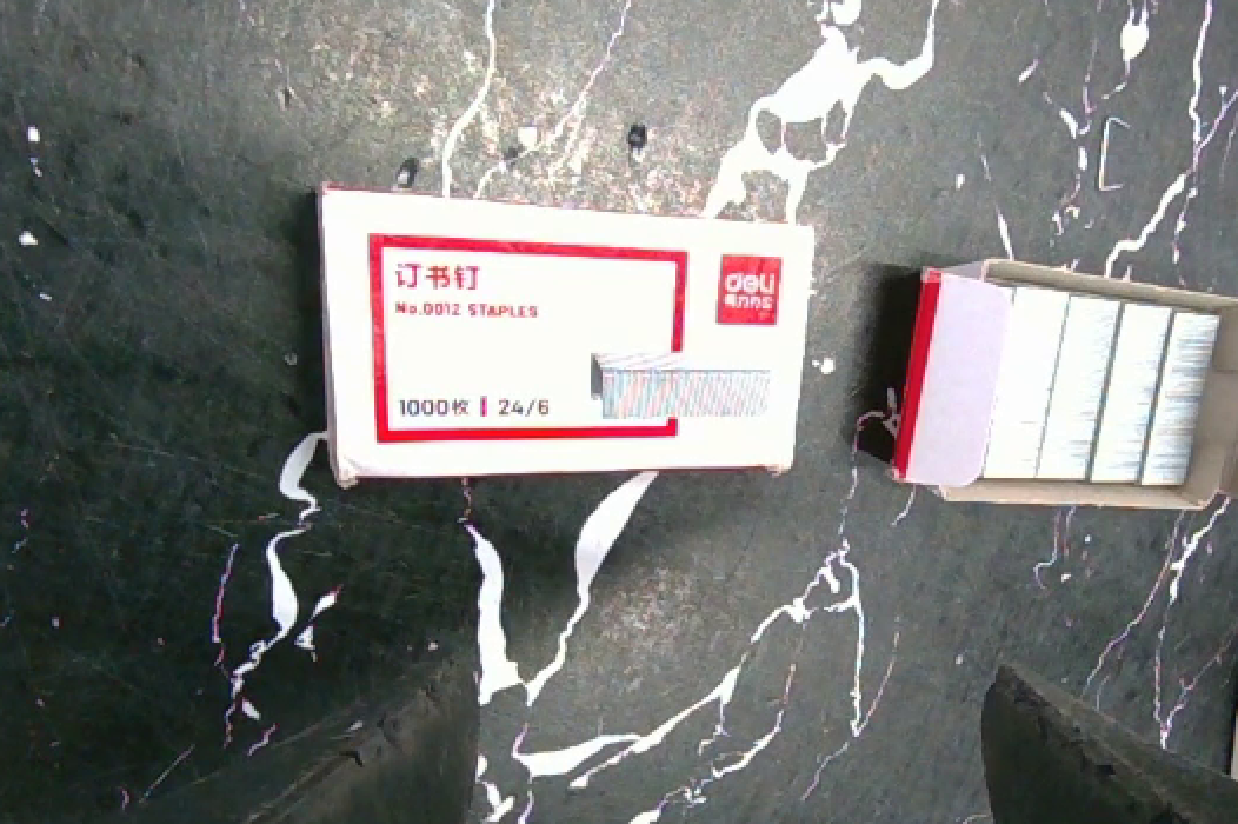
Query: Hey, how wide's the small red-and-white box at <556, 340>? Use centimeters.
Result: Just about 3.5 centimeters.
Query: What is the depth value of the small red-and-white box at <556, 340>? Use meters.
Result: The small red-and-white box at <556, 340> sits about 0.140 meters away.
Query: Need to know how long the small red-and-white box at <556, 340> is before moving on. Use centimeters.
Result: Roughly 6.8 centimeters at its longest.
